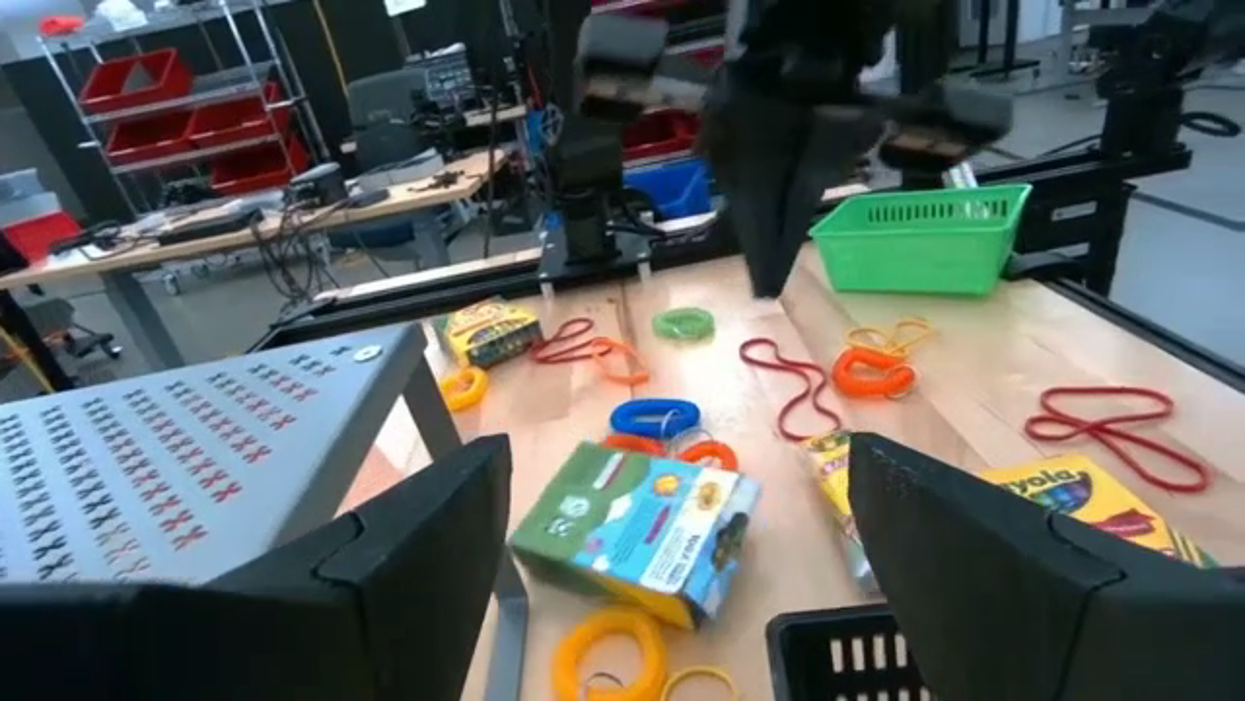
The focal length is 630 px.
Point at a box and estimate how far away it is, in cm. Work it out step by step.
Position in the image: (633, 526)
Opposite edges: (610, 593), (658, 457)
Apparent span = sqrt((658 - 610)**2 + (593 - 457)**2) = 144 px
Real span ~ 7.4 cm
Distance from the camera = focal length * real span / apparent span = 630 * 7.4 / 144 = 32.4 cm
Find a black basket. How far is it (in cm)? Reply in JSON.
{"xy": [841, 655], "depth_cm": 21.1}
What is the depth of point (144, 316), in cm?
226.7
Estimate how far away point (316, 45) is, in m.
3.867
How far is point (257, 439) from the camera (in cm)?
17.8
